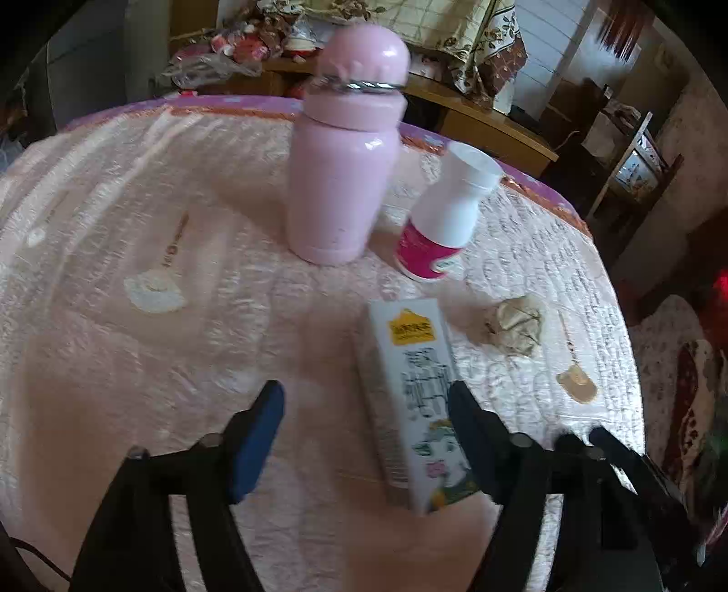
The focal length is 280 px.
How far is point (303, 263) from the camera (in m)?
0.208
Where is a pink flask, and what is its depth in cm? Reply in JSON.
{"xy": [346, 150], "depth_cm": 12.9}
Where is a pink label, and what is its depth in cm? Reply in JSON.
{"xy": [425, 251], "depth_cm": 19.4}
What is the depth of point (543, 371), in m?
0.208
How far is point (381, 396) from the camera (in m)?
0.141
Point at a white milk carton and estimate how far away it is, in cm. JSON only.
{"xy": [417, 401], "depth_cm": 13.3}
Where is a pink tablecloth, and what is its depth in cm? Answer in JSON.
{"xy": [137, 205], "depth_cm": 20.1}
